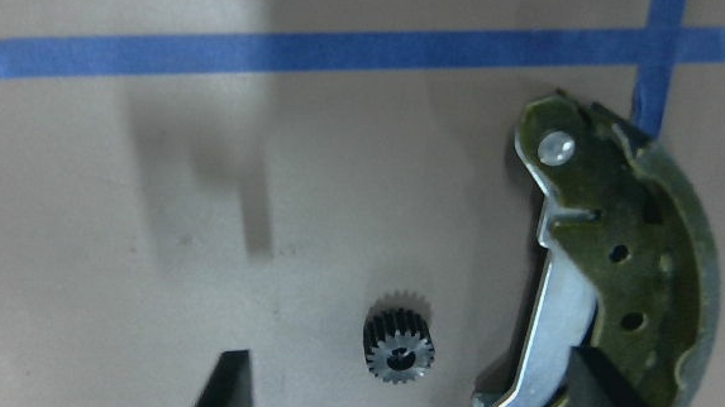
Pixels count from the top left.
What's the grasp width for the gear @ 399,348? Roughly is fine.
About 2 cm
